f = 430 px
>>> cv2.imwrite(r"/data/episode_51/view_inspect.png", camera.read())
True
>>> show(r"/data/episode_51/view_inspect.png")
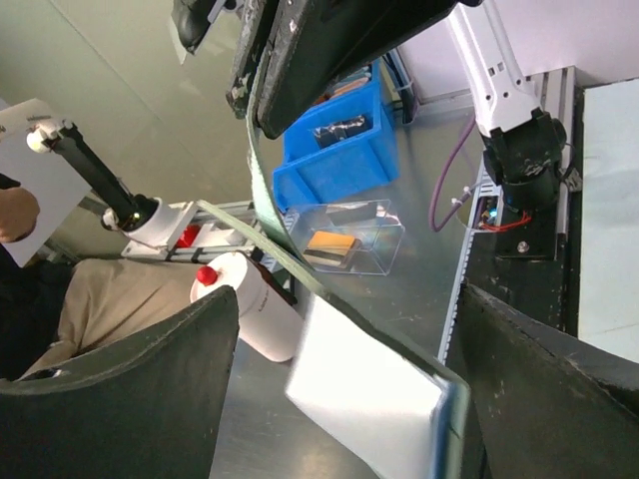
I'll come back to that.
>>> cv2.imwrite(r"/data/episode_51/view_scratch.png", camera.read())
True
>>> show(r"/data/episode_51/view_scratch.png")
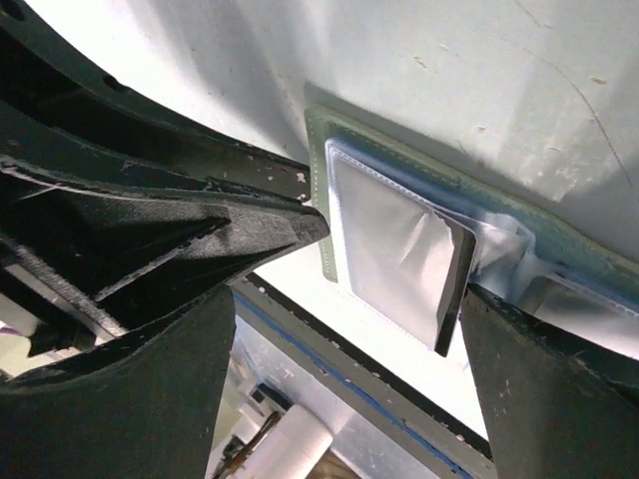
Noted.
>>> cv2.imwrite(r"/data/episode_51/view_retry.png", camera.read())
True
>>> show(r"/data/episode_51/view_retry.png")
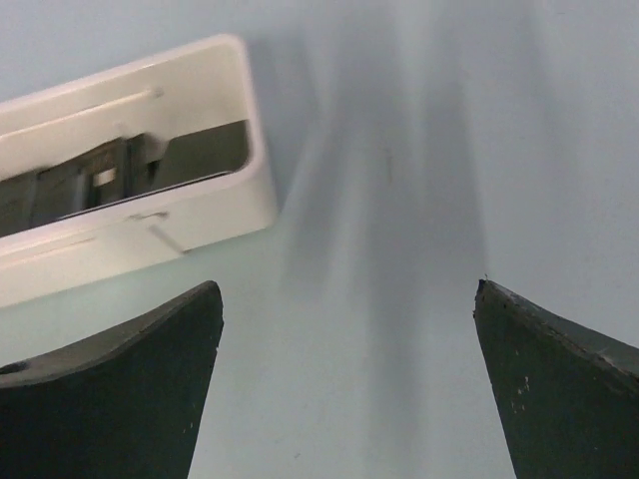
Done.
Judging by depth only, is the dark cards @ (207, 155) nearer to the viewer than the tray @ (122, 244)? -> nope
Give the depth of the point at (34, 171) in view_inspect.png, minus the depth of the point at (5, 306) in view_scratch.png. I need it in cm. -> 165.7 cm
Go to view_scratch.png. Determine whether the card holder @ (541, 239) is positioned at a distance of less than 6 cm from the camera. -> nope
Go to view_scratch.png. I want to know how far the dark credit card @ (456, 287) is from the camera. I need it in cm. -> approximately 14.1 cm
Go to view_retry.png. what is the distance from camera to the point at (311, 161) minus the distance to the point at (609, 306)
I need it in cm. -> approximately 6.9 cm
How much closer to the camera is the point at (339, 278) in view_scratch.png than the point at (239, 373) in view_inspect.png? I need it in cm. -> 44.6 cm
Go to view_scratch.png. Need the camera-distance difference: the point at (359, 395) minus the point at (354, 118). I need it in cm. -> approximately 21.1 cm
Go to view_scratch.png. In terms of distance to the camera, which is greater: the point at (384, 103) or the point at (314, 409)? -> the point at (314, 409)
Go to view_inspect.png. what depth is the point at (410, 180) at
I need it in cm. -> approximately 73.4 cm
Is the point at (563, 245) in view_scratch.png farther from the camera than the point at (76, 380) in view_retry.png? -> yep
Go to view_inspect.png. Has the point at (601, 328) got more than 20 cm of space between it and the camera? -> yep
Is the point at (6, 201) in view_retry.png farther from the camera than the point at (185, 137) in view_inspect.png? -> nope
